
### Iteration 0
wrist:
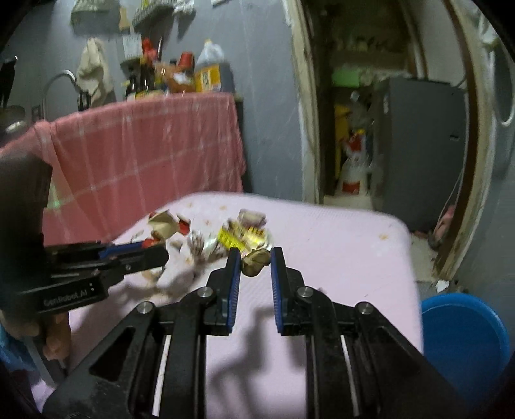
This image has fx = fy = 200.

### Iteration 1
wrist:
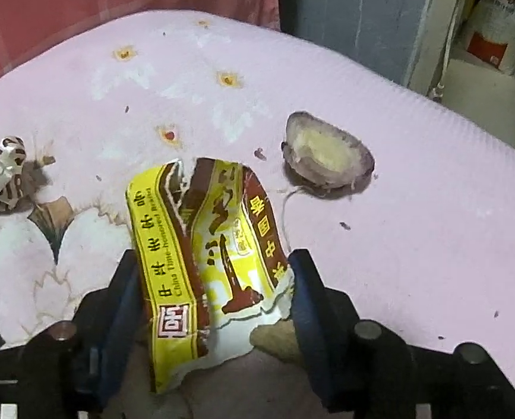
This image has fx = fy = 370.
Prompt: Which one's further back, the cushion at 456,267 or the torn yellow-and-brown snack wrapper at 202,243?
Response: the cushion

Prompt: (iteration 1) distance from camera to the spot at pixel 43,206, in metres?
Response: 0.140 m

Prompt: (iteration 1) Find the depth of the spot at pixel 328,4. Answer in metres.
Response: 0.517 m

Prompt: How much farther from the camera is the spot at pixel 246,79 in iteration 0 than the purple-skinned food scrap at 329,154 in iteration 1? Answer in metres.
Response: 0.455 m

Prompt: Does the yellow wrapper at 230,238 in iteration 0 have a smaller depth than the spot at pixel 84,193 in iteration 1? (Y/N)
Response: N

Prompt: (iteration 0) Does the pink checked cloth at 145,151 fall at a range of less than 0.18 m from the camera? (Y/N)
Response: N

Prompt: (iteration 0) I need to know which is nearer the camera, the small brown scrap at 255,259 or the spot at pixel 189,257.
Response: the small brown scrap at 255,259

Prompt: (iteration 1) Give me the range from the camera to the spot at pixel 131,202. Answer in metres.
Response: 0.102 m

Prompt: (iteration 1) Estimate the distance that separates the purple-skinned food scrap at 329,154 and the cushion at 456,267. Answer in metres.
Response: 0.073 m

